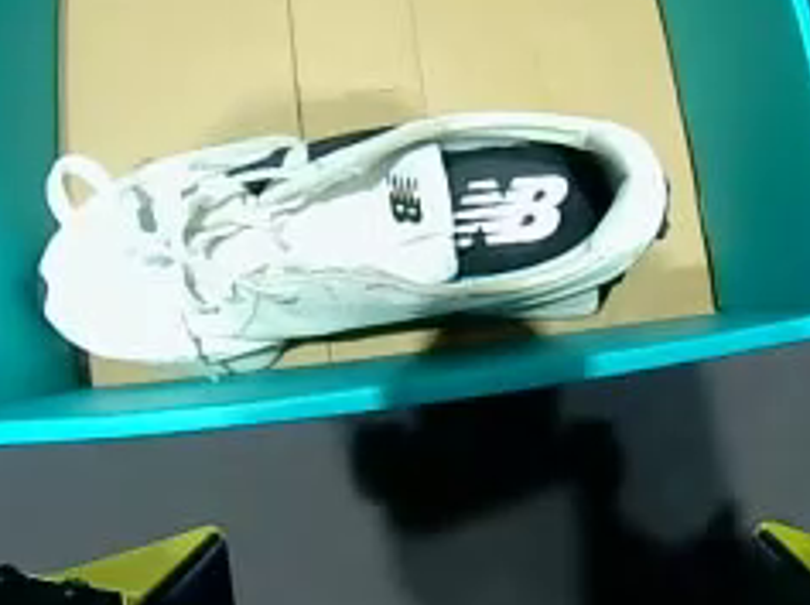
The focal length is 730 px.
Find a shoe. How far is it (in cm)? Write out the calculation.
Position in the image: (227, 254)
Edge pixels: (343, 141), (364, 328)
Span in the image = sqrt((364 - 343)^2 + (328 - 141)^2) = 188 px
True span: about 7.4 cm
Distance from the camera = focal length * true span / span in the image = 730 * 7.4 / 188 = 28.7 cm
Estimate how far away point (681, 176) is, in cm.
39.1
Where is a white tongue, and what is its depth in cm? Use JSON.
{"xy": [387, 227], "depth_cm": 27.2}
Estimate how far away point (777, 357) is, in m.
0.396
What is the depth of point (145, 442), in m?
0.356
